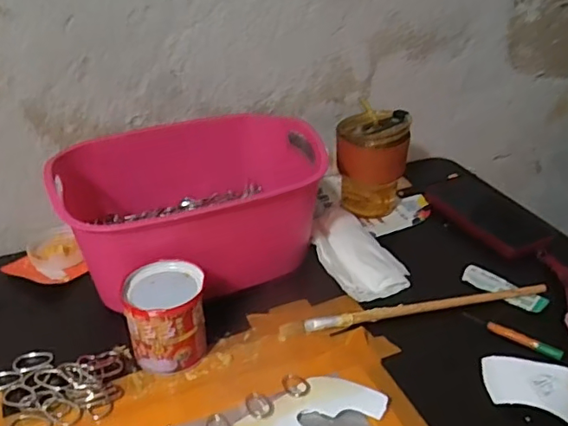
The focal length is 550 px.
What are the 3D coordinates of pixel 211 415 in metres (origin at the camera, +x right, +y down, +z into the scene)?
(-0.058, 0.161, 0.436)

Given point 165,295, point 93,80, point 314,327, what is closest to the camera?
point 165,295

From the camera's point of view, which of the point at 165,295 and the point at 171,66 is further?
the point at 171,66

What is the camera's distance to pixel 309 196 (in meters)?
0.557

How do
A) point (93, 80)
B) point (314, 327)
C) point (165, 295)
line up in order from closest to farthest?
1. point (165, 295)
2. point (314, 327)
3. point (93, 80)

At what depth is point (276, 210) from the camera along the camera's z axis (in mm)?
543

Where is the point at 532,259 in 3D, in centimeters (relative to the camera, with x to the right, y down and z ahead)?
(27.1, 5.0, 59.8)

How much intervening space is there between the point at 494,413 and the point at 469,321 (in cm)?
9.3

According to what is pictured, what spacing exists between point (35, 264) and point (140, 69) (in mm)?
240

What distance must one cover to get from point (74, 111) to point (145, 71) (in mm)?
88

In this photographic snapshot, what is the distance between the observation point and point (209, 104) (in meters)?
0.642

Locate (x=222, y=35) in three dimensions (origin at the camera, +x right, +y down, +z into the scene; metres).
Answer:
(-0.068, -0.198, 0.609)

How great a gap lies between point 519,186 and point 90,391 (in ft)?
2.252

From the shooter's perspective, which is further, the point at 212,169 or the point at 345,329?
the point at 212,169

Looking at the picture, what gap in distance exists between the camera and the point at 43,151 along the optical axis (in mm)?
600

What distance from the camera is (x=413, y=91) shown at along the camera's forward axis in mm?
720

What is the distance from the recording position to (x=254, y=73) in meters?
0.643

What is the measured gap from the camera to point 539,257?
0.600m

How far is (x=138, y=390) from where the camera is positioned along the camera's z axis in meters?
0.464

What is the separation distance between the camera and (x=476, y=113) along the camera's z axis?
0.781 meters

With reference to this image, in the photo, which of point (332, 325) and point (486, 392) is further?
point (332, 325)

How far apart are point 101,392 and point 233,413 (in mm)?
113

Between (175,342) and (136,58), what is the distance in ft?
1.018
